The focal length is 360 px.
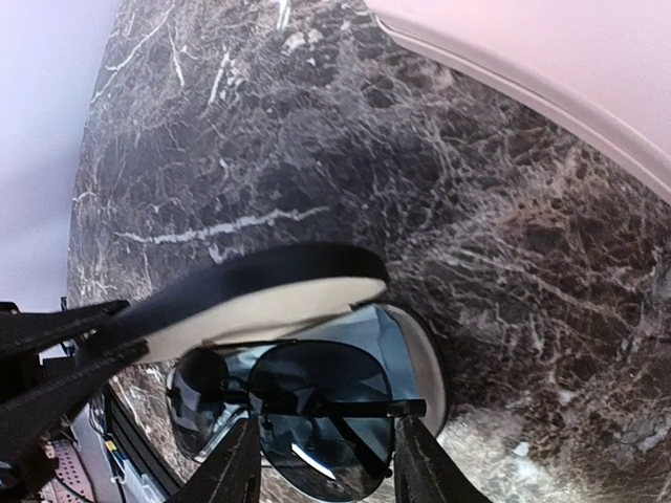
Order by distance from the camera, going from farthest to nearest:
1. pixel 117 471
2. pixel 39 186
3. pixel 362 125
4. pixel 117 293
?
1. pixel 39 186
2. pixel 117 471
3. pixel 117 293
4. pixel 362 125

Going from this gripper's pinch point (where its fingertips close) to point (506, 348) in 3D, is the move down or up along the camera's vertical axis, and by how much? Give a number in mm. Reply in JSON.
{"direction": "up", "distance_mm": 20}

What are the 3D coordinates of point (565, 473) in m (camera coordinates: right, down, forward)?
(0.083, 0.076, 0.089)

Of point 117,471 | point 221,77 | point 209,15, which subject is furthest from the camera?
point 117,471

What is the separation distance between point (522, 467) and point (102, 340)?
0.519 feet

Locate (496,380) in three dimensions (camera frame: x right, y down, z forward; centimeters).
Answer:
(5.9, 4.4, 10.9)

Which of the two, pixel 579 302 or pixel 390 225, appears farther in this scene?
pixel 390 225

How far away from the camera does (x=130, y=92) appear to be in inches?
13.13

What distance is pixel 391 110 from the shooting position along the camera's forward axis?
137mm

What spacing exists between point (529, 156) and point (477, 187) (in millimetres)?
22

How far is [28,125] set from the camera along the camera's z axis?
0.426 meters

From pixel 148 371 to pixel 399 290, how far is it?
0.247 m

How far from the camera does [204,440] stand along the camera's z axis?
5.26 inches

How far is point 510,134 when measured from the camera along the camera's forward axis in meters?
0.108

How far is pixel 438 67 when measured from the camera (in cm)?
12.3

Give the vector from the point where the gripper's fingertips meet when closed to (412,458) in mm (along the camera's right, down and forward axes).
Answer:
(20, -3, -20)

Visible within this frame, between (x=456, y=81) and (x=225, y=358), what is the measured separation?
14.1cm

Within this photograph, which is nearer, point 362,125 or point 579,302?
point 579,302

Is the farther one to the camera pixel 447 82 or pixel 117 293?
pixel 117 293

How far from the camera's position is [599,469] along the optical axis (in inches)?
3.19

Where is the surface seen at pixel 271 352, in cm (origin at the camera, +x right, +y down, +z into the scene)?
(-1.9, 3.5, 12.3)

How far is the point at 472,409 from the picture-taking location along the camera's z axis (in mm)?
113

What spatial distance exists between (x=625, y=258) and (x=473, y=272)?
0.173 feet

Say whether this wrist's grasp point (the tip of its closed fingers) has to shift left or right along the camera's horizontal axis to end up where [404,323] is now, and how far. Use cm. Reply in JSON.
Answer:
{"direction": "right", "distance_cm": 2.6}

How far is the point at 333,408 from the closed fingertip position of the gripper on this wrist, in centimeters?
1.3

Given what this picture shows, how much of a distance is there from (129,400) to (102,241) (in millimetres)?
182

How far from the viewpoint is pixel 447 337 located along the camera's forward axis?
0.397ft
